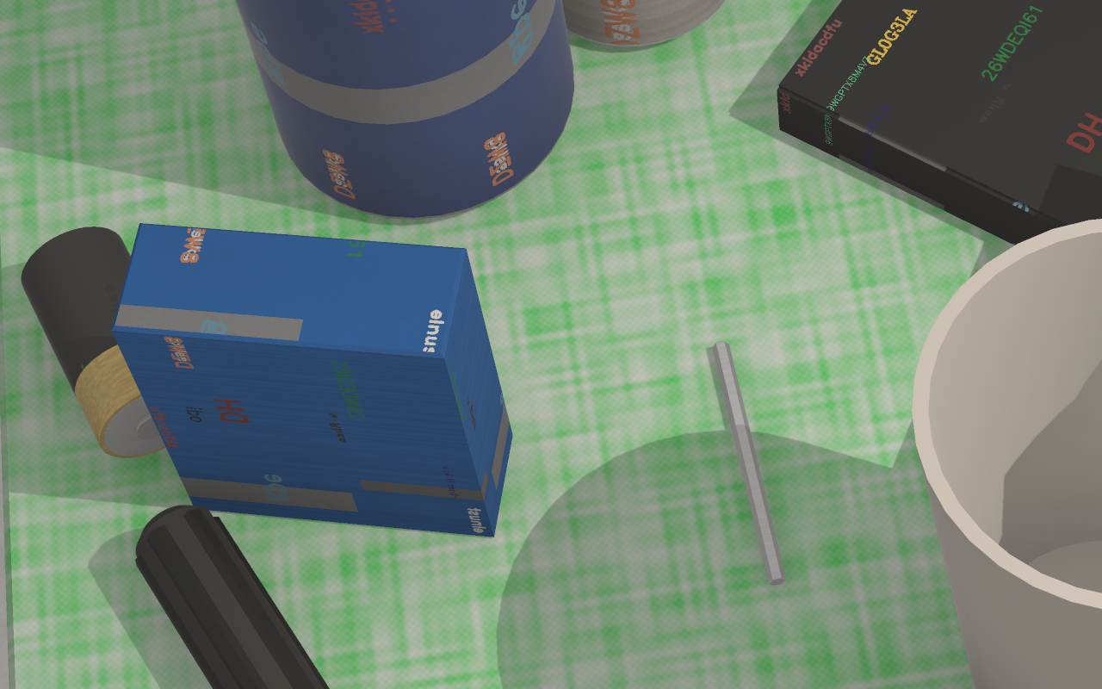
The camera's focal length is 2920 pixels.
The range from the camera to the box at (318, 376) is 23.8 inches.
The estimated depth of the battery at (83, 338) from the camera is 26.3 inches.
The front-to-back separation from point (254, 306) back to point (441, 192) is 3.6 inches.
